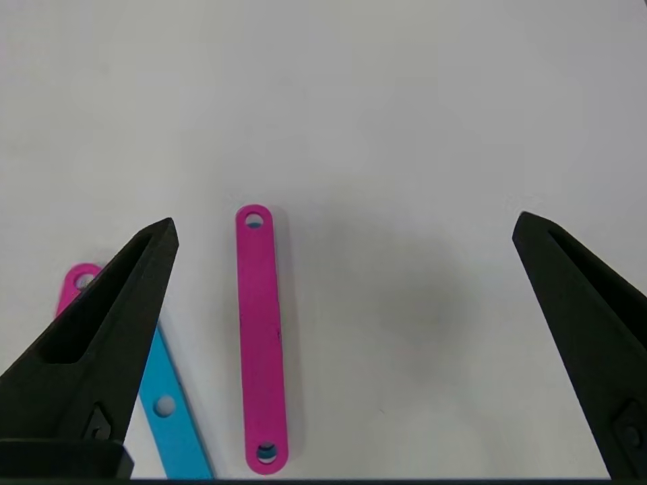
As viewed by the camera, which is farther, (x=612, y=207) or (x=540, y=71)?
(x=540, y=71)

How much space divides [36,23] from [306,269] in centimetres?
23.1

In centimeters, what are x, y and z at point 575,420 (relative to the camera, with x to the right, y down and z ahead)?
(12.9, 9.1, 22.4)

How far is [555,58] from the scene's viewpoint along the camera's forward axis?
30.8cm

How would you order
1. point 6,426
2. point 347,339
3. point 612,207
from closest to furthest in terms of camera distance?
point 6,426, point 347,339, point 612,207

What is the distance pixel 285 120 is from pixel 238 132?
2.9cm

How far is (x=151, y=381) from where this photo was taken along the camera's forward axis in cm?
20.2

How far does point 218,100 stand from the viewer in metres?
0.265

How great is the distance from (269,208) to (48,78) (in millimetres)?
156

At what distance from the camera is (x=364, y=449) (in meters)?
0.210

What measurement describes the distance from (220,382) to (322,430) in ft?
0.179

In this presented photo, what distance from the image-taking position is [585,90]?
0.300m

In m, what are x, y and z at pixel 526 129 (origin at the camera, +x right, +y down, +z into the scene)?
(0.130, -0.072, 0.284)

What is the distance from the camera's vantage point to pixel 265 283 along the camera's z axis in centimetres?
22.3

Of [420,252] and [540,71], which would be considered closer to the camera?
[420,252]

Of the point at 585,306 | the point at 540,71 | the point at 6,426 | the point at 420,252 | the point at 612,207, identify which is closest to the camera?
the point at 6,426

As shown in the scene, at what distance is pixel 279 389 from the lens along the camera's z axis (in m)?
0.205

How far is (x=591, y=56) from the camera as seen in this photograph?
0.312 metres

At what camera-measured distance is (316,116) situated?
0.883 ft

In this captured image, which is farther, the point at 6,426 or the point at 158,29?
the point at 158,29

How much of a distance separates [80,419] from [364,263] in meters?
0.183

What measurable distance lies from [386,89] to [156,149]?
14.7cm

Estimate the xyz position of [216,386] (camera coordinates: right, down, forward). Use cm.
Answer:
(-5.3, 7.1, 21.2)
